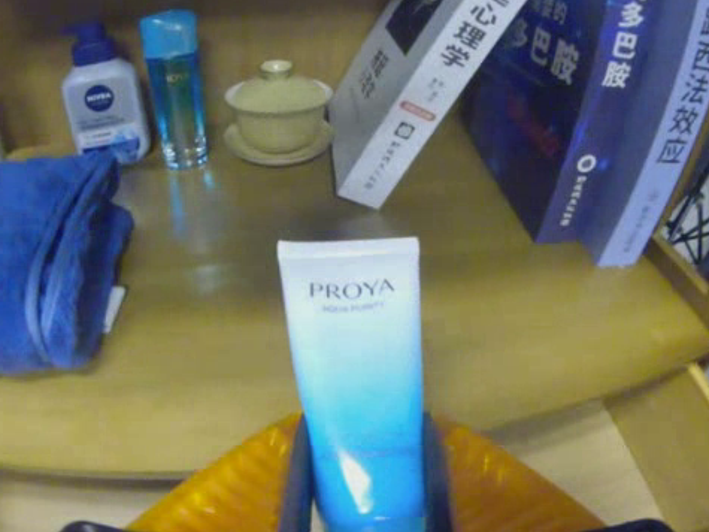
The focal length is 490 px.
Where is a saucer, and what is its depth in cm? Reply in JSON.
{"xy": [297, 156], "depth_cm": 36.2}
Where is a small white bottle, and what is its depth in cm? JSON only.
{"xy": [99, 85], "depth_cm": 31.0}
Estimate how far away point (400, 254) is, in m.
0.136
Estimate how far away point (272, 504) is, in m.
0.091
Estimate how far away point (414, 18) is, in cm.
30.8
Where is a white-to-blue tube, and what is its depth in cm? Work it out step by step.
Location: (351, 280)
Edges: (305, 411), (422, 407)
Size in pixels = √((422 − 305)² + (411 − 407)²) = 117 px
True size ≈ 3.4 cm
Depth = focal length × true size ÷ size in pixels = 490 × 3.4 ÷ 117 = 14.2 cm
